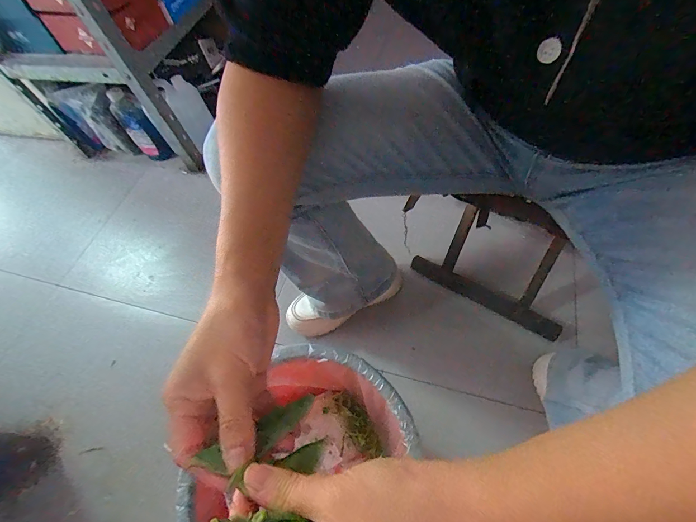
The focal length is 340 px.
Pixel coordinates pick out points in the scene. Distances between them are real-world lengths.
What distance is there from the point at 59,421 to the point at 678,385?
36.41 inches

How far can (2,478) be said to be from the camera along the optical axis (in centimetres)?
61.7

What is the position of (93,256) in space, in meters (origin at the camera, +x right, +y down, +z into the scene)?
(-0.657, -0.013, 0.873)

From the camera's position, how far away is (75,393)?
2.354 ft

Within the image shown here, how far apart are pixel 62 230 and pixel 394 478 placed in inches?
44.38

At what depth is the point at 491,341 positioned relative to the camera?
65.1 cm

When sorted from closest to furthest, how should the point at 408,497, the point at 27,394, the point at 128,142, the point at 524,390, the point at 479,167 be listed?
the point at 408,497, the point at 479,167, the point at 524,390, the point at 27,394, the point at 128,142

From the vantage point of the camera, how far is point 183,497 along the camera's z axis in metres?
0.339

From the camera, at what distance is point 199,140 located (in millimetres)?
981

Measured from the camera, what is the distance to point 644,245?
11.03 inches

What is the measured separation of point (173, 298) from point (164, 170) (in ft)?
1.380

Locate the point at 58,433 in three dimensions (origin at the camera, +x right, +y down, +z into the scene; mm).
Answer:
(-554, 330, 647)

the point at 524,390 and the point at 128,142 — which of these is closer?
the point at 524,390

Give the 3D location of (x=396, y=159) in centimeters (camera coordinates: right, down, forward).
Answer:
(5.5, -11.5, 37.8)

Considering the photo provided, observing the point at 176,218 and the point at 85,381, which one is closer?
the point at 85,381

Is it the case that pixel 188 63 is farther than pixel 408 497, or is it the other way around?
pixel 188 63

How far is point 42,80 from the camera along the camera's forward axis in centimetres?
87.7

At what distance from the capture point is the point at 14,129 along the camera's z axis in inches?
57.40

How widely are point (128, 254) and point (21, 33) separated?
1.961 ft

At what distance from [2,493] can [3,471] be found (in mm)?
38

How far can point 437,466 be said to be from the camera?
159mm

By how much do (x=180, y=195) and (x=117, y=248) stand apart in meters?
0.217

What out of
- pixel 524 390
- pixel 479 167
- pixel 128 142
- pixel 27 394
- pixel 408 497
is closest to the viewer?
pixel 408 497
